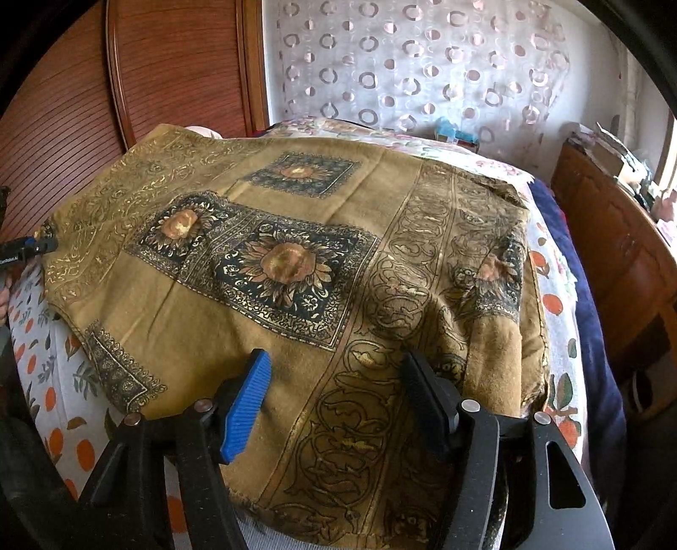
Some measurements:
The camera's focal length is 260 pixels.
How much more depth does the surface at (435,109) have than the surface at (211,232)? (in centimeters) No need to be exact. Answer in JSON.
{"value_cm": 130}
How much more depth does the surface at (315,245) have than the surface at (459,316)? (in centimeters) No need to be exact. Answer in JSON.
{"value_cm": 3}
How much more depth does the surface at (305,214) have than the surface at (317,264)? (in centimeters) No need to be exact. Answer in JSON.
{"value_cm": 4}
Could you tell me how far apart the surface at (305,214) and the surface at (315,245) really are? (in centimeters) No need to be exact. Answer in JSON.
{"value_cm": 4}
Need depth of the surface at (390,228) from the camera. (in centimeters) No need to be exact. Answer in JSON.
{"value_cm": 17}
